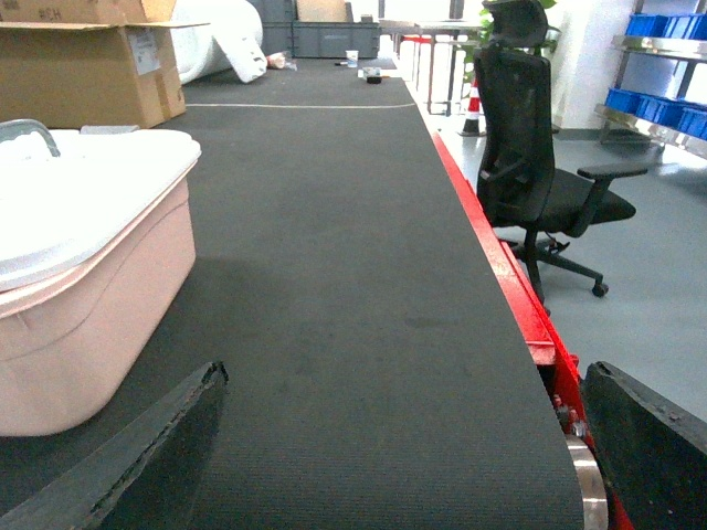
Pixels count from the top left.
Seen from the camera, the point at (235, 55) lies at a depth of 185.0 cm.
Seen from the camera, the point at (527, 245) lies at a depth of 187.1 cm.
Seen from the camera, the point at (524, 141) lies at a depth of 156.7 cm.
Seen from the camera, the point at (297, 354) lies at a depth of 42.5 cm.
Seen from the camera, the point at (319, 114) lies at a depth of 136.8 cm.
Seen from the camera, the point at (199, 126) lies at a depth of 121.6 cm.
